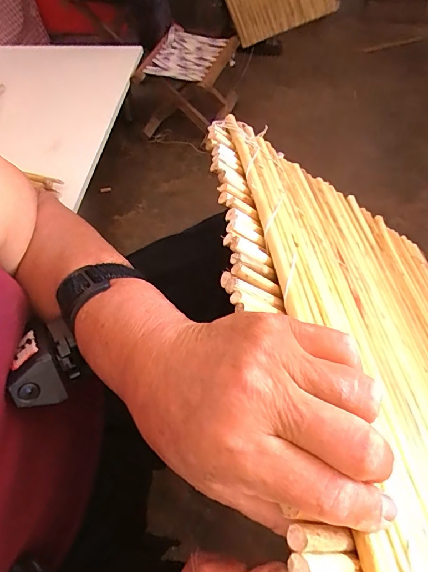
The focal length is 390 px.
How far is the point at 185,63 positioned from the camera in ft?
3.506

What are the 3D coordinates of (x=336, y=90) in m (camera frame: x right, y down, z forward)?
(0.373, -0.593, 1.192)

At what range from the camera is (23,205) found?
0.913 feet

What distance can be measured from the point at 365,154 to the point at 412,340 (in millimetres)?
973

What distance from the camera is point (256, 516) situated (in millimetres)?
169

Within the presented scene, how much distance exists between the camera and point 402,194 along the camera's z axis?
105.3cm

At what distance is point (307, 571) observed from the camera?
5.70 inches

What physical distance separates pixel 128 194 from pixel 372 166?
71.0 cm

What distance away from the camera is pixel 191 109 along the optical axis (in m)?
1.147

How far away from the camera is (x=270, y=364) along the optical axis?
0.159 metres

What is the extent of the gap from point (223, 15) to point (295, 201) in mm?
1551

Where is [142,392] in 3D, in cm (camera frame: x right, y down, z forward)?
(-3.4, 5.1, 18.9)

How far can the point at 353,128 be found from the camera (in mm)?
1191

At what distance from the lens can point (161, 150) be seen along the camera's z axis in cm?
118.5

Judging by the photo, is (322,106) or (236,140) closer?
(236,140)

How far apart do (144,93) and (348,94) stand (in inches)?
25.46

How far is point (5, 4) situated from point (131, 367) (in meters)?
1.759

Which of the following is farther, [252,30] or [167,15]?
[252,30]

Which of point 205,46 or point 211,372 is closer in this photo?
point 211,372

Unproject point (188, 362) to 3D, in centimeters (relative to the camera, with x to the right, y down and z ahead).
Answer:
(-1.2, 3.5, 18.2)

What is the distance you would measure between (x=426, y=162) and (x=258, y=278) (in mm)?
1055

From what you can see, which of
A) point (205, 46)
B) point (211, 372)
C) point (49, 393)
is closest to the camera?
point (211, 372)

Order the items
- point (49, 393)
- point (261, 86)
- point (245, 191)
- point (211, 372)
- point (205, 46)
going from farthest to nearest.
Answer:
point (261, 86), point (205, 46), point (245, 191), point (49, 393), point (211, 372)
